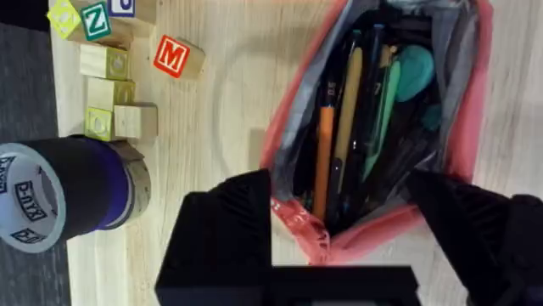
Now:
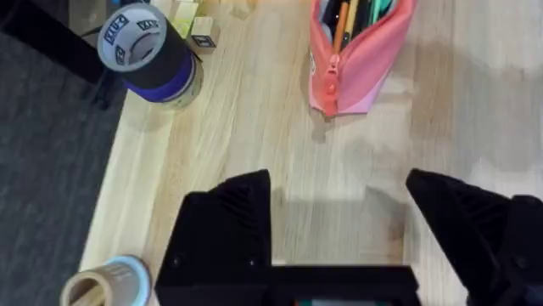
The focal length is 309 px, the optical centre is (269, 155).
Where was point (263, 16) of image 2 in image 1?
[214, 86]
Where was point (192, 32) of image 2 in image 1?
[115, 131]
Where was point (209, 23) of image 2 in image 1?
[136, 115]
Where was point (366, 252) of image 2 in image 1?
out of view
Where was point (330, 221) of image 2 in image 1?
out of view
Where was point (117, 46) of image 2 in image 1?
[16, 187]
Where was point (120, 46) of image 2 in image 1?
[21, 181]
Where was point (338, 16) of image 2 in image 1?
[322, 130]
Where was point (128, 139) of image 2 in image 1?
[82, 254]
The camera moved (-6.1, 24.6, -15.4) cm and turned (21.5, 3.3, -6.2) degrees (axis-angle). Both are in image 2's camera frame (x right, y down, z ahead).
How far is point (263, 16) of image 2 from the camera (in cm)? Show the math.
Match in image 1: (214, 86)
Lens distortion: small
Corrected for the turn = (214, 86) rotated by (-21.5, -3.3, 6.2) degrees = (198, 197)
Disparity in y = 197 - 16 = 181 px
Pixels from centre = 197 - 155 = 42 px
Depth = (focal length * move down - pixels from centre * move ahead) / disparity = (309 * 24.6 - 42 * (-15.4)) / 181 = (7601.4 - (-646.8)) / 181 = 8248.2 / 181 = 45.6 cm
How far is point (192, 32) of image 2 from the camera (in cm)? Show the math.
Match in image 1: (115, 131)
Lens distortion: small
Corrected for the turn = (115, 131) rotated by (-21.5, -3.3, 6.2) degrees = (84, 232)
Disparity in y = 232 - 32 = 200 px
Pixels from centre = 232 - 155 = 77 px
Depth = (focal length * move down - pixels from centre * move ahead) / disparity = (309 * 24.6 - 77 * (-15.4)) / 200 = (7601.4 - (-1185.8)) / 200 = 8787.2 / 200 = 43.9 cm
